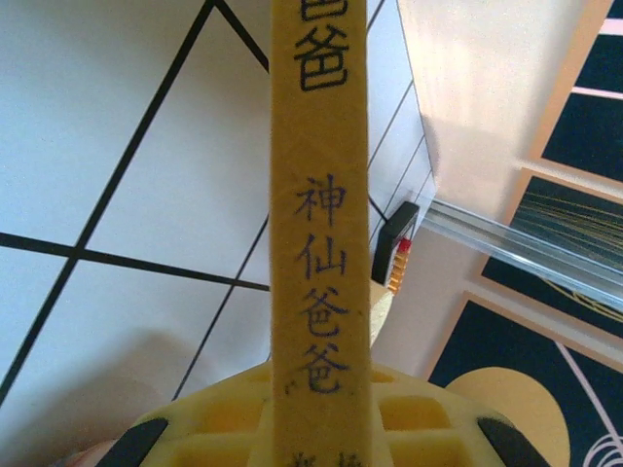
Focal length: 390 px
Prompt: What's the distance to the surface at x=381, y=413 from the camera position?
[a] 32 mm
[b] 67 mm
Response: [b] 67 mm

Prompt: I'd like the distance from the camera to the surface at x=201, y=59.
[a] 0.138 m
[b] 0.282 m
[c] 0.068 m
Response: [a] 0.138 m

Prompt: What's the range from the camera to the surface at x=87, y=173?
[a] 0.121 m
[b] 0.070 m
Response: [a] 0.121 m

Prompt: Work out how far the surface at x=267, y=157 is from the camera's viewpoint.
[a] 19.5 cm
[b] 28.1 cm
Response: [a] 19.5 cm

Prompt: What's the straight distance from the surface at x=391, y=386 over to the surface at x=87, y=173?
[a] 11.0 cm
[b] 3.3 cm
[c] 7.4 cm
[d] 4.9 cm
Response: [a] 11.0 cm

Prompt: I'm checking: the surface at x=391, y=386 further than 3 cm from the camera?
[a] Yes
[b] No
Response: [a] Yes

